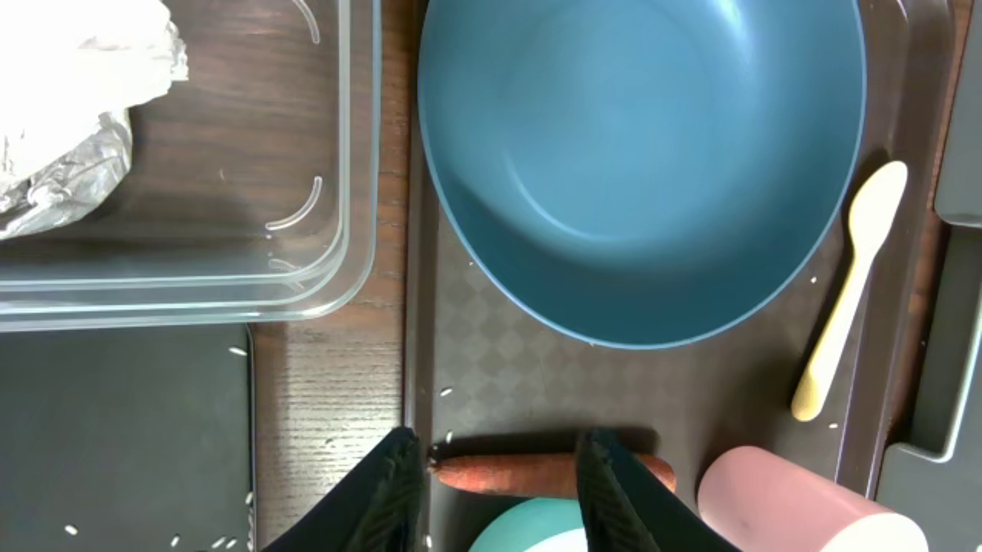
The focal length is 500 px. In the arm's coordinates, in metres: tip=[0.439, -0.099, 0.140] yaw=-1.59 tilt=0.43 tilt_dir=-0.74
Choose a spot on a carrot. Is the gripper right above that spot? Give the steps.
Carrot: at (530, 476)
Going straight down, the gripper lands at: (402, 306)
Error right in the picture ≈ 0.060 m
Error up in the picture ≈ -0.085 m
Picture right, in the arm's axes = (cos(yaw), sin(yaw)) = (cos(-1.59), sin(-1.59)) = (-0.019, -1.000)
Picture up, in the arm's axes = (-sin(yaw), cos(yaw)) = (1.000, -0.019)
Move = error right * picture right + error up * picture up = 0.060 * (-0.019, -1.000) + (-0.085) * (1.000, -0.019) = (-0.086, -0.058) m
Goal = tip + move = (0.439, -0.099) + (-0.086, -0.058) = (0.353, -0.157) m
Length of the move = sqrt((-0.086)^2 + (-0.058)^2) = 0.104 m
Lined up (within 0.02 m)? 0.104 >= 0.02, so no
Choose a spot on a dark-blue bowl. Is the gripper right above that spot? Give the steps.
Dark-blue bowl: at (642, 123)
Going straight down, the gripper lands at: (402, 306)
Error right in the picture ≈ 0.118 m
Error up in the picture ≈ 0.088 m
Picture right, in the arm's axes = (cos(yaw), sin(yaw)) = (cos(-1.59), sin(-1.59)) = (-0.019, -1.000)
Picture up, in the arm's axes = (-sin(yaw), cos(yaw)) = (1.000, -0.019)
Move = error right * picture right + error up * picture up = 0.118 * (-0.019, -1.000) + 0.088 * (1.000, -0.019) = (0.086, -0.120) m
Goal = tip + move = (0.439, -0.099) + (0.086, -0.120) = (0.525, -0.219) m
Length of the move = sqrt(0.086^2 + (-0.120)^2) = 0.148 m
Lined up (within 0.02 m)? 0.148 >= 0.02, so no
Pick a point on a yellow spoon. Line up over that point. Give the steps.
Yellow spoon: at (878, 198)
Going straight down, the gripper lands at: (402, 306)
Error right in the picture ≈ 0.272 m
Error up in the picture ≈ 0.054 m
Picture right, in the arm's axes = (cos(yaw), sin(yaw)) = (cos(-1.59), sin(-1.59)) = (-0.019, -1.000)
Picture up, in the arm's axes = (-sin(yaw), cos(yaw)) = (1.000, -0.019)
Move = error right * picture right + error up * picture up = 0.272 * (-0.019, -1.000) + 0.054 * (1.000, -0.019) = (0.049, -0.273) m
Goal = tip + move = (0.439, -0.099) + (0.049, -0.273) = (0.488, -0.372) m
Length of the move = sqrt(0.049^2 + (-0.273)^2) = 0.277 m
Lined up before moving (within 0.02 m)? 0.277 >= 0.02, so no
